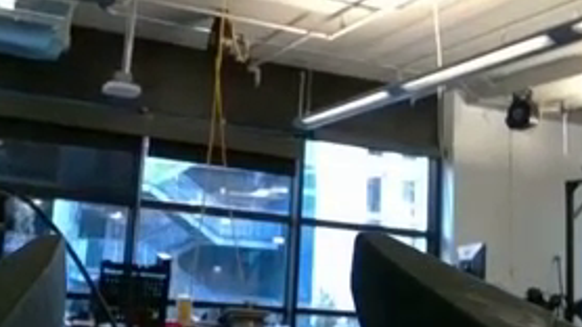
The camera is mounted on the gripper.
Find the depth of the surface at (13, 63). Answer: 441 cm
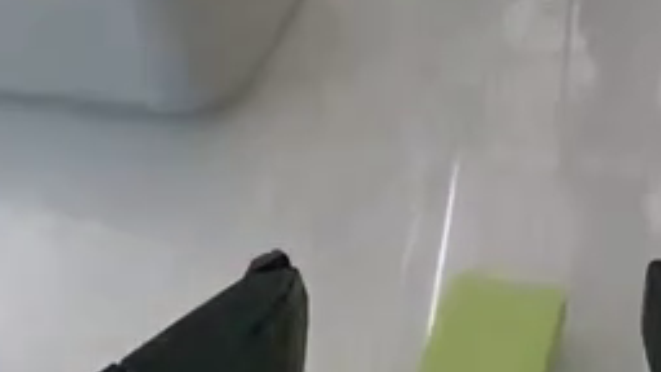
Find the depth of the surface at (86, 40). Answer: 27 cm
